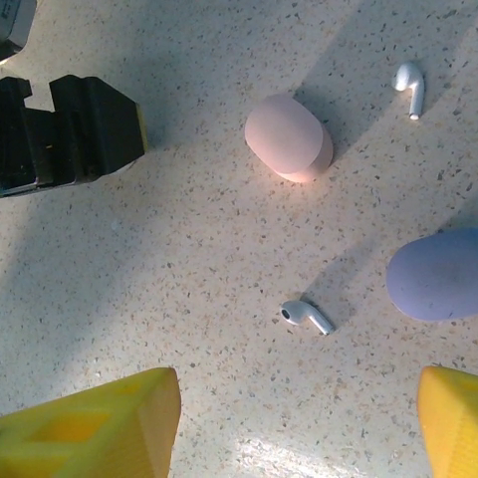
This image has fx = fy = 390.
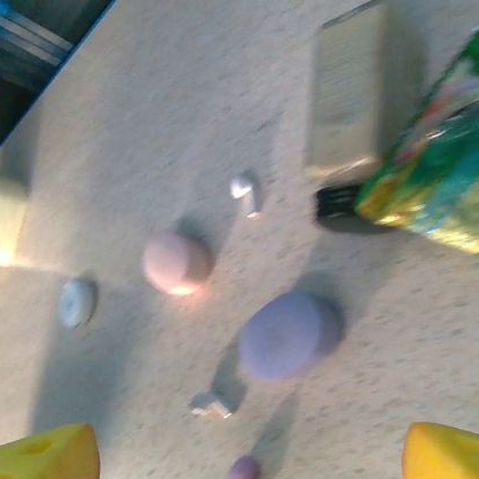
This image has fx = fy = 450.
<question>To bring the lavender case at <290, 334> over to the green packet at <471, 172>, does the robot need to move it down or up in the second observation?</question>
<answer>up</answer>
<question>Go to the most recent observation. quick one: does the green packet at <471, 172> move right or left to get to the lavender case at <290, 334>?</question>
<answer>left</answer>
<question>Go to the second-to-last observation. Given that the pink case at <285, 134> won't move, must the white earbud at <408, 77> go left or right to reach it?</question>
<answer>left</answer>
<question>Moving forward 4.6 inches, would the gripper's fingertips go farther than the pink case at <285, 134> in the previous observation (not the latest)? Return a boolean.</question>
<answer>false</answer>
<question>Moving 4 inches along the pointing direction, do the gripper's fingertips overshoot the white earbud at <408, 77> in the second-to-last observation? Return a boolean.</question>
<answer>false</answer>
